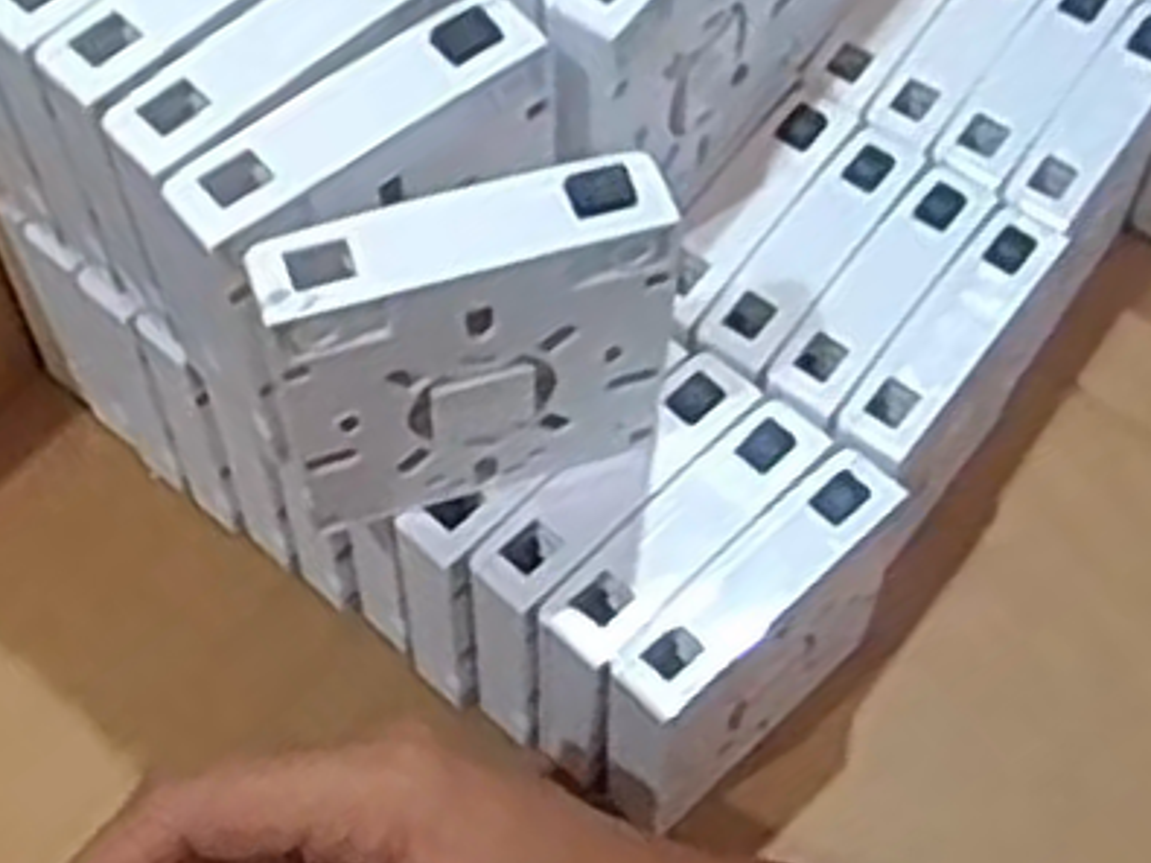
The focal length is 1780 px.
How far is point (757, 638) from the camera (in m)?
0.447
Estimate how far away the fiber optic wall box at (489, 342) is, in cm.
39.0
